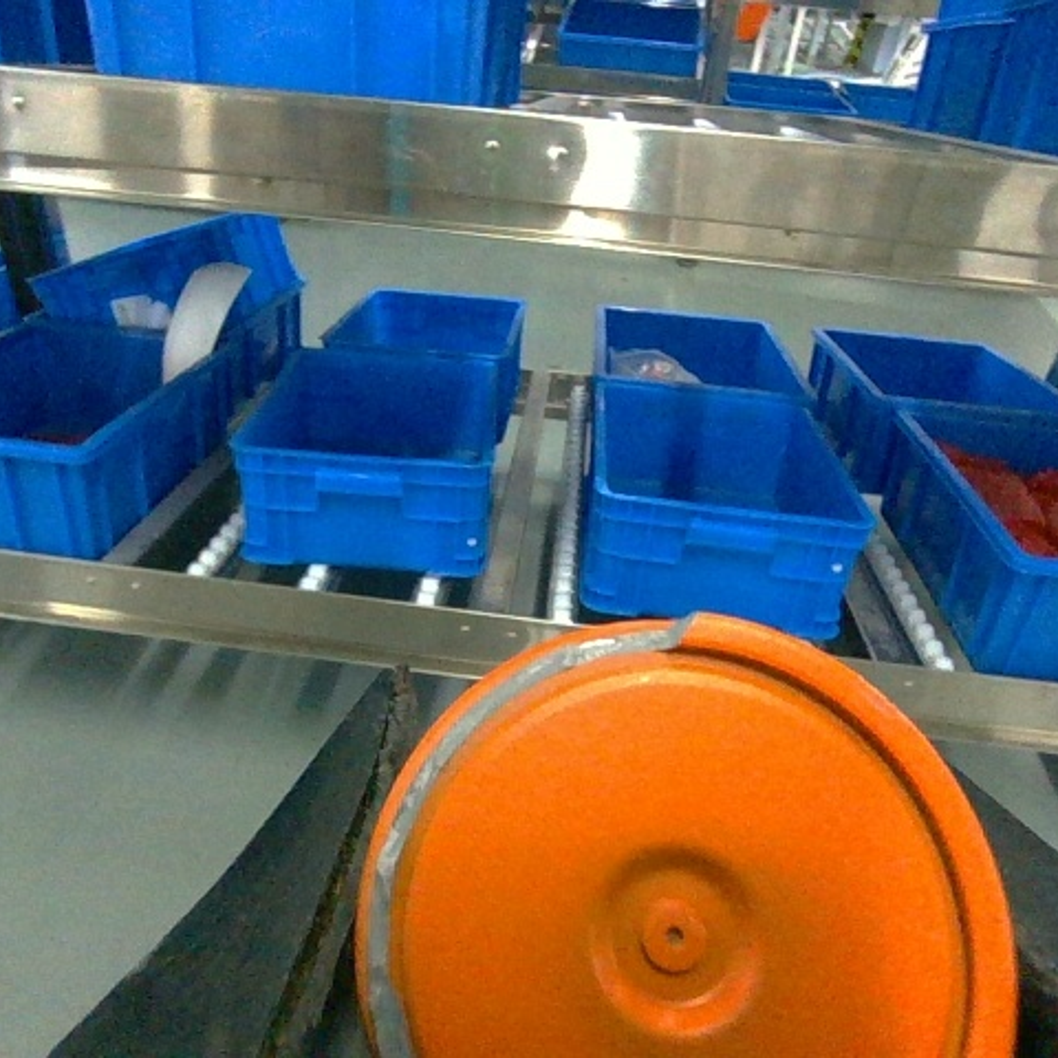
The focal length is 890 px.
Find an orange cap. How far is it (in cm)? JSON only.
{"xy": [684, 871], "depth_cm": 6.4}
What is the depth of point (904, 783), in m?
0.06
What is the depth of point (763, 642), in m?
0.07
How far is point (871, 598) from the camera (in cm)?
114.4
